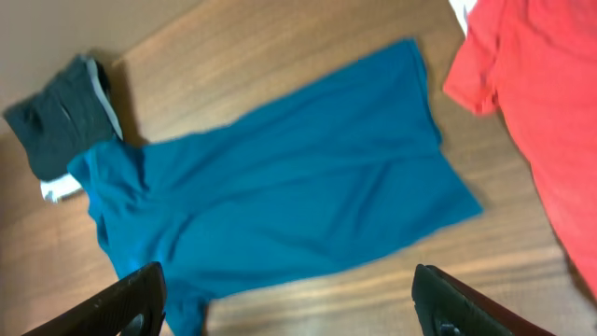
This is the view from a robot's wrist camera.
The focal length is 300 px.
How far to go forward till I'm level with the blue fabric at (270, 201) (inches)?
14.7

What left-right shift would put the TCP in line with the blue fabric (inches)? Use signs: + is right.
-1.7

